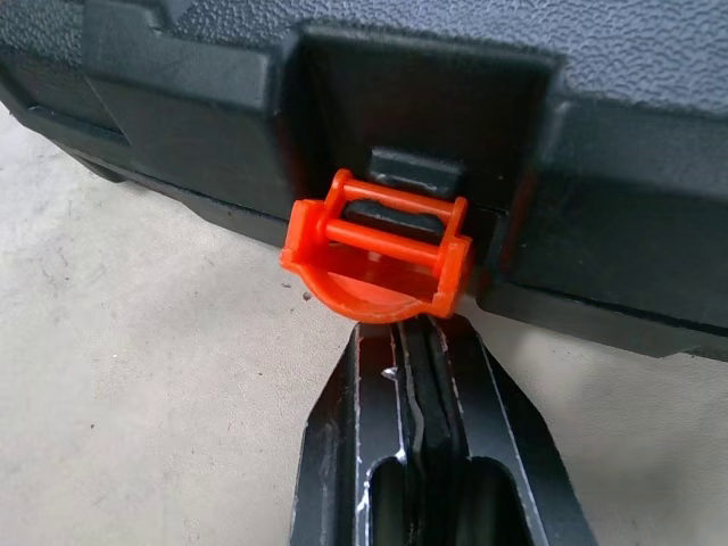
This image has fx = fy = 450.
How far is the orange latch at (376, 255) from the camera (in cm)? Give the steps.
Physical size ≈ 2.0 cm
Edges: (361, 322), (393, 188)
Size in pixels = √((393 - 361)² + (322 - 188)²) = 138 px
Distance from the camera = focal length · physical size / size in pixels = 450 · 2.0 / 138 = 6.5 cm
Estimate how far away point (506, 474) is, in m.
0.06
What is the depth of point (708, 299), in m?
0.06
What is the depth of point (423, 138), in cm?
6.2
